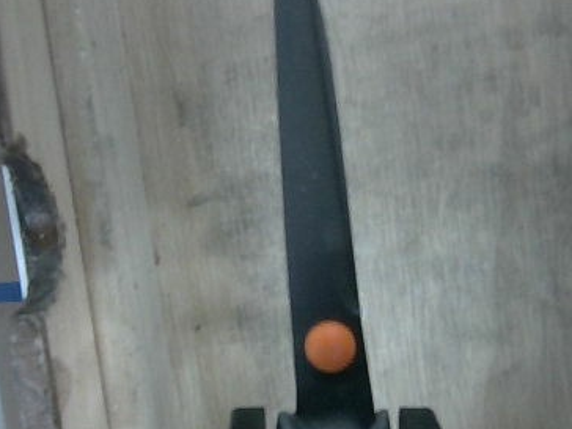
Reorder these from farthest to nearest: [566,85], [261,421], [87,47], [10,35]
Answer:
[566,85] > [87,47] > [10,35] > [261,421]

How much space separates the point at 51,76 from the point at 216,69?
0.06 m

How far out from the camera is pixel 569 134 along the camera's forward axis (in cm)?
23.3

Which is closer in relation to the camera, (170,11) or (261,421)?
(261,421)

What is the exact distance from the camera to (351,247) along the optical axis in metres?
0.14

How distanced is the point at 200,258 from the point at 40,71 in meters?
0.08

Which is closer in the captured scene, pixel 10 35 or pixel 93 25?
pixel 10 35

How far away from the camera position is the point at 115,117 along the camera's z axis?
0.743 feet

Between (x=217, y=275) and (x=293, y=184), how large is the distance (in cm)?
10.4

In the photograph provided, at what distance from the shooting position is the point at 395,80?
24.0 centimetres

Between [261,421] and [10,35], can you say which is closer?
[261,421]

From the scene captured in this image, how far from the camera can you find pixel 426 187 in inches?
9.33

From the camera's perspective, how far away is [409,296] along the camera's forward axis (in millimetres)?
234

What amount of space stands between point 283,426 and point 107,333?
8.1 cm

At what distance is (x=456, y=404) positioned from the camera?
0.23 m

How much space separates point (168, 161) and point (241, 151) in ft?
0.08

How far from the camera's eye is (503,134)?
0.771 feet

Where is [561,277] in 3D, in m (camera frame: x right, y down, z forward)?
(0.088, 0.020, 0.233)

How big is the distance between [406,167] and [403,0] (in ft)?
0.18

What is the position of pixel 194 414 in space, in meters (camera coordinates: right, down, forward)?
(-0.031, 0.068, 0.243)

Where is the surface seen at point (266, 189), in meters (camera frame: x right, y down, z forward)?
(-0.007, -0.008, 0.244)

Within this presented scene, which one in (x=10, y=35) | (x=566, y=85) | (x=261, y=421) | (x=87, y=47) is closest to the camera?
(x=261, y=421)

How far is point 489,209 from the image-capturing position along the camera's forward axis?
0.23m
